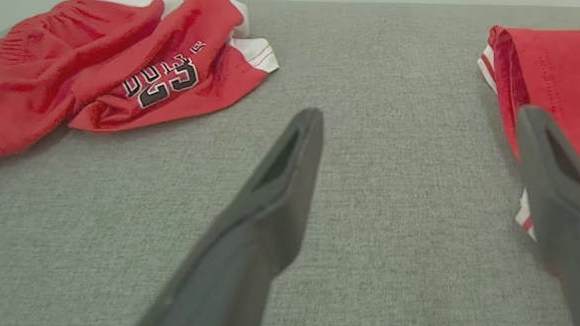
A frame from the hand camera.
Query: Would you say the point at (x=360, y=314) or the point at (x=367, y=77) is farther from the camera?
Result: point at (x=367, y=77)
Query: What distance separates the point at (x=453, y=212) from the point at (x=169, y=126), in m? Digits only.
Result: 0.178
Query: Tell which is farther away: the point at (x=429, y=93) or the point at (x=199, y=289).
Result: point at (x=429, y=93)
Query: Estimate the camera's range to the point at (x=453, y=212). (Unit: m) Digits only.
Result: 0.233
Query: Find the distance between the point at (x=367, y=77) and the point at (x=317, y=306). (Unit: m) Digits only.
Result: 0.172
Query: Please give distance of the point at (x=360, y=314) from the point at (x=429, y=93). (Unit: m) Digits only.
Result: 0.158
